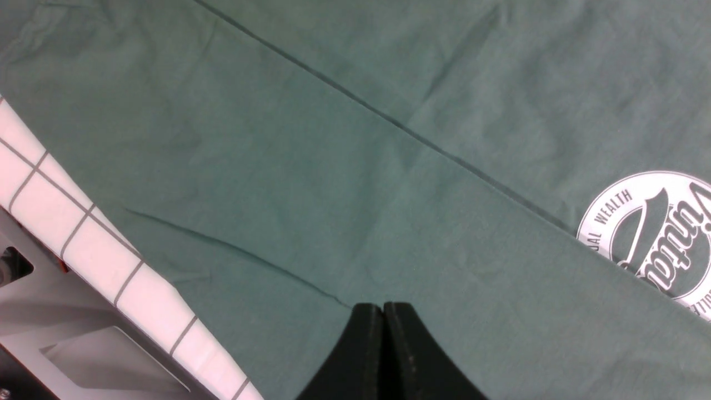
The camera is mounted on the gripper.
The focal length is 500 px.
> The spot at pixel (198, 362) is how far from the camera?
304mm
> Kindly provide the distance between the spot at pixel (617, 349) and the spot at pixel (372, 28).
217mm
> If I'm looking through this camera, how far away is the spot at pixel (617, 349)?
262mm
